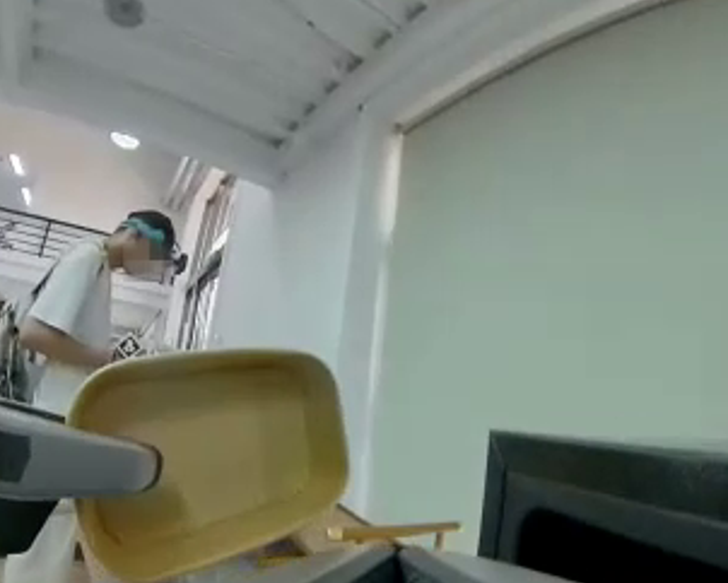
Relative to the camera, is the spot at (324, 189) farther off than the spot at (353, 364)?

yes

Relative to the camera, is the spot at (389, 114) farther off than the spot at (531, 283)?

yes

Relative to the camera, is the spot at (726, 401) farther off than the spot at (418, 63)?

no

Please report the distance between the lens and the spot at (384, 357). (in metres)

around 1.6 m

